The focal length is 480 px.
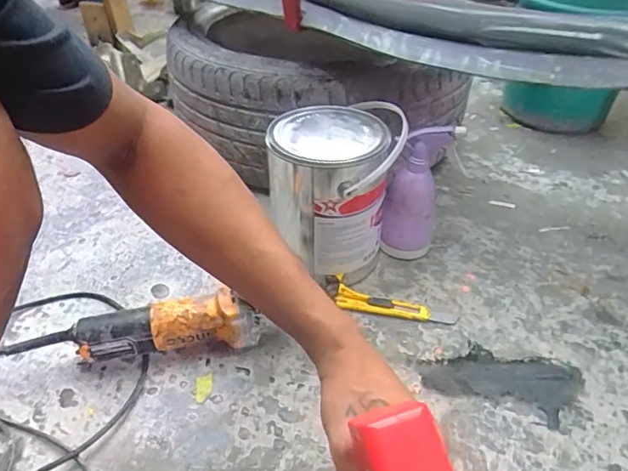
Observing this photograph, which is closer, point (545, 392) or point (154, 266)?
point (545, 392)

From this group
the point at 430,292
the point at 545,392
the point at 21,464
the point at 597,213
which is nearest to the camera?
the point at 21,464

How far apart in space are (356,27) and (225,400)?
21.06 inches

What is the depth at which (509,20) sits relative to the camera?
1.975 ft

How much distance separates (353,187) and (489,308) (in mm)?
272

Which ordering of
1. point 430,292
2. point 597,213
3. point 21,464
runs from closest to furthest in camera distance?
point 21,464, point 430,292, point 597,213

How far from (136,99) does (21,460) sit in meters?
0.41

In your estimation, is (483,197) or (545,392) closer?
(545,392)

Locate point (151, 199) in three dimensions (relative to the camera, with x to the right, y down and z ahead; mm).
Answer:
(-125, -28, 371)

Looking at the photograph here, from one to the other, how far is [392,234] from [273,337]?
0.25m

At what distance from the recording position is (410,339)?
0.64 meters

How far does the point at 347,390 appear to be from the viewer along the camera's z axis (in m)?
0.32

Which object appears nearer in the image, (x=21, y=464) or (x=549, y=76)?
(x=21, y=464)

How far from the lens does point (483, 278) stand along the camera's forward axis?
730 mm

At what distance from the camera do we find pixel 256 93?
0.76 m

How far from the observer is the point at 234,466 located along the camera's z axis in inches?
19.84

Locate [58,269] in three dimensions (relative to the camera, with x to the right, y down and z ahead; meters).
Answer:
(-0.393, 0.052, 0.735)

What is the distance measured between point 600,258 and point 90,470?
2.511 feet

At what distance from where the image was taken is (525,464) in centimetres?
51.1

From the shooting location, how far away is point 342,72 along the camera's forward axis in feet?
2.57

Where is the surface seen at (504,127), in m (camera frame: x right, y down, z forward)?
(0.446, -0.254, 1.142)

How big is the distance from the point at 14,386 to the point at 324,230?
0.42 m

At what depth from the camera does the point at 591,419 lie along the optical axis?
54.4 centimetres
